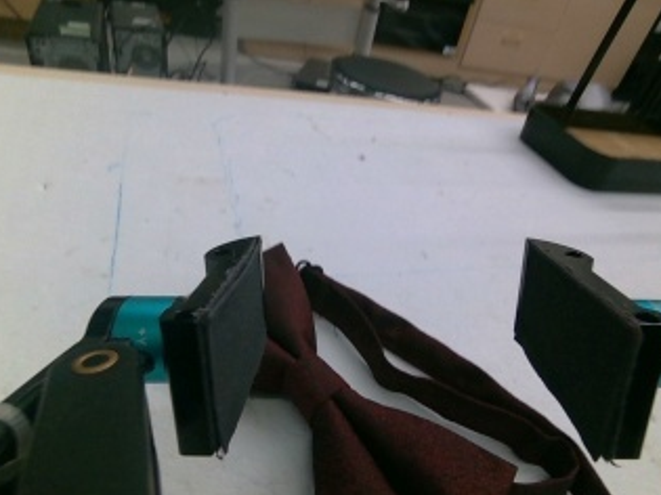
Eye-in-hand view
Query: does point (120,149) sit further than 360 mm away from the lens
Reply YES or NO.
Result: NO
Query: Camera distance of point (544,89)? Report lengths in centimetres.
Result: 291.0 cm
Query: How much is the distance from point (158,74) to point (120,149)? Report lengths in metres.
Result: 1.348 m
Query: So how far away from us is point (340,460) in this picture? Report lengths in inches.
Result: 4.8 in
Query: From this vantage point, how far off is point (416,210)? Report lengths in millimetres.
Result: 263 mm
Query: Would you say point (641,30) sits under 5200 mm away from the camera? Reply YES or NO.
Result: YES
